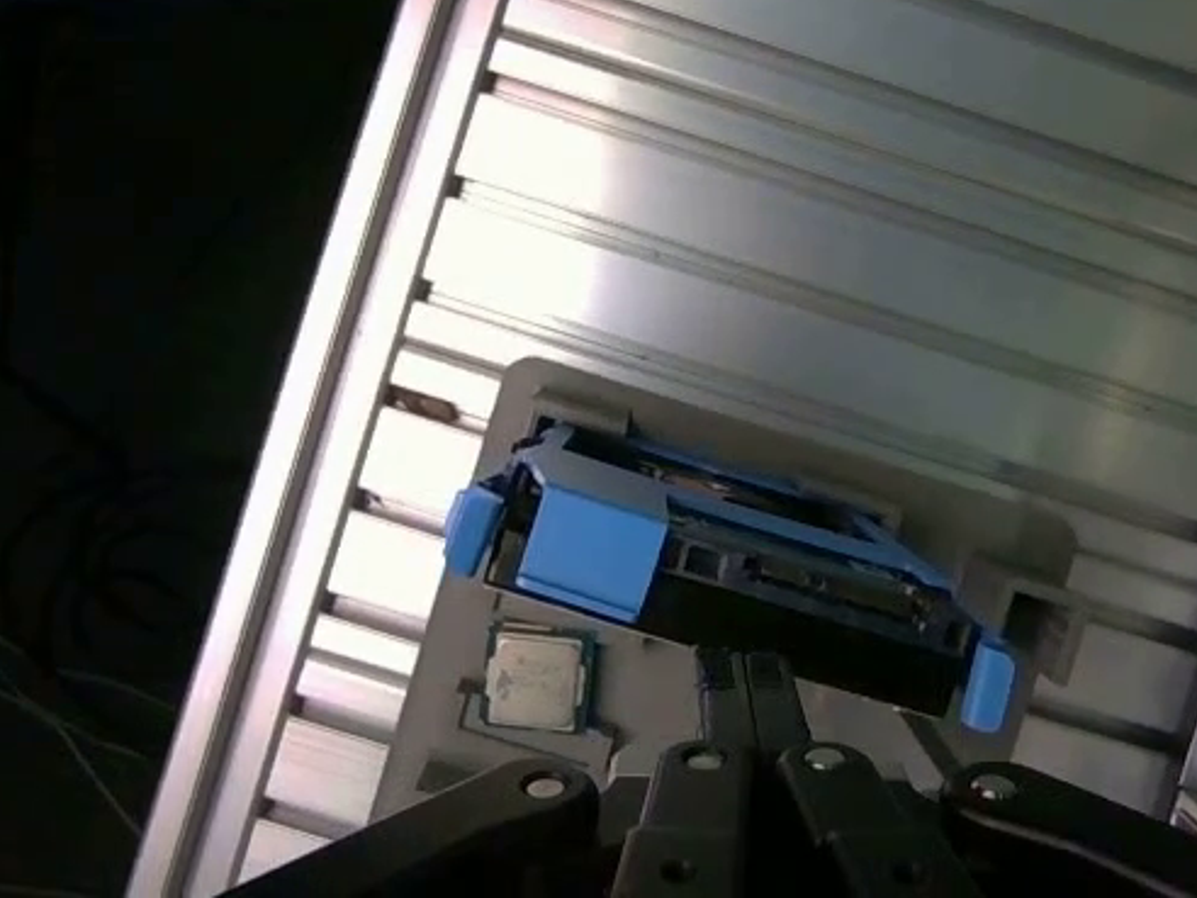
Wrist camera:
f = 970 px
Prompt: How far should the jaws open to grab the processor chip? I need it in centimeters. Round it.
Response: 3 centimeters

